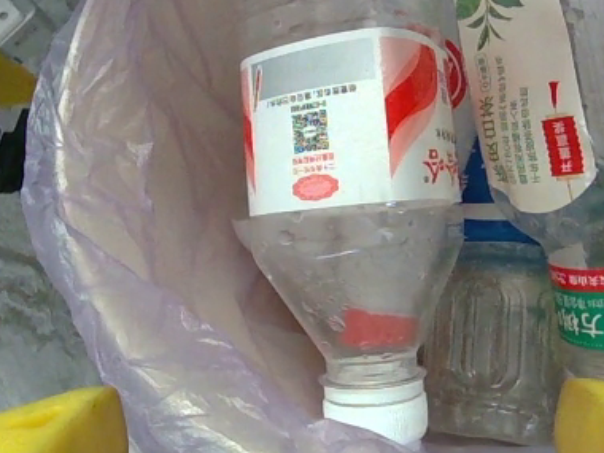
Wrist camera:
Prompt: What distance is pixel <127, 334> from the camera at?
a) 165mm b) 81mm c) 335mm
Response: a

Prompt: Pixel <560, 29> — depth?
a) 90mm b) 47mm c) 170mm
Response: c

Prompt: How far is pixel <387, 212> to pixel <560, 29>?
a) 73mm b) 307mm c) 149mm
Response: a

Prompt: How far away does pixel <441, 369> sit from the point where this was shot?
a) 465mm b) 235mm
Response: b

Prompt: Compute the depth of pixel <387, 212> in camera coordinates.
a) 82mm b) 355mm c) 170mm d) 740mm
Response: c

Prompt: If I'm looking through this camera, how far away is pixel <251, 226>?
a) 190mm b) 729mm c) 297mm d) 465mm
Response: a

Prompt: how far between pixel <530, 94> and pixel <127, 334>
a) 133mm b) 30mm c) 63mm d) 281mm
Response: a

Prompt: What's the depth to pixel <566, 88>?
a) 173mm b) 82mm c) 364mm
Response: a

